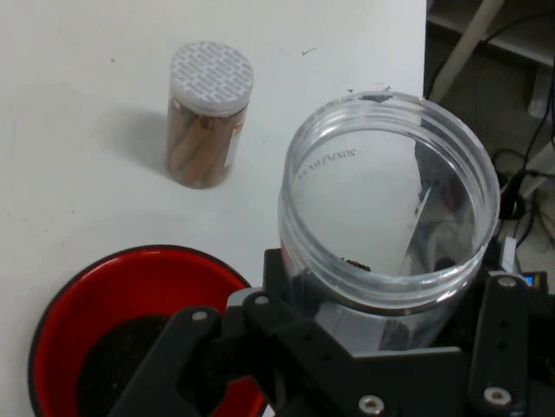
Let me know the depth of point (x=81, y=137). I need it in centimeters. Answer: Measured from the camera, point (x=81, y=137) is 48.1 centimeters away.
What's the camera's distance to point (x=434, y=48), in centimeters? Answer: From the lens, point (x=434, y=48) is about 152.9 centimeters away.
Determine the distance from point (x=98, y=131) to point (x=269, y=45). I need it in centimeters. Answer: A straight line from point (x=98, y=131) to point (x=269, y=45) would be 22.5 centimeters long.
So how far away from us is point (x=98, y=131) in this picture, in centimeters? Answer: Point (x=98, y=131) appears at a camera distance of 48.8 centimeters.
